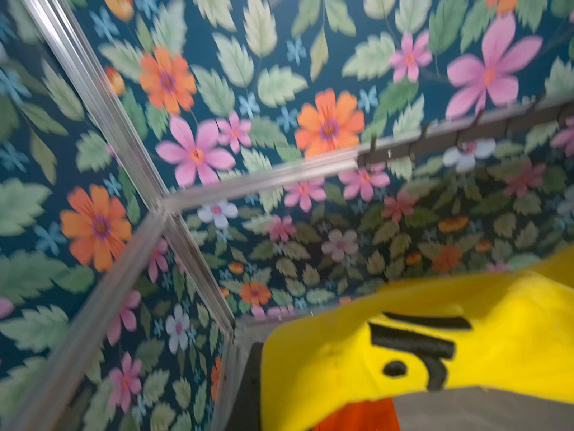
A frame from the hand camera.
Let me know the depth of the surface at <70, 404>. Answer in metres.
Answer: 0.261
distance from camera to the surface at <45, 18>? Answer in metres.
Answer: 0.301
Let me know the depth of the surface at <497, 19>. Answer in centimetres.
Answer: 36.6
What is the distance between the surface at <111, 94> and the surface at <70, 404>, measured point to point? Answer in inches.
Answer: 16.1
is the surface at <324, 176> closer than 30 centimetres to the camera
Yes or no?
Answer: No
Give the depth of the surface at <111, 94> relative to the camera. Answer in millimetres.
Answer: 373
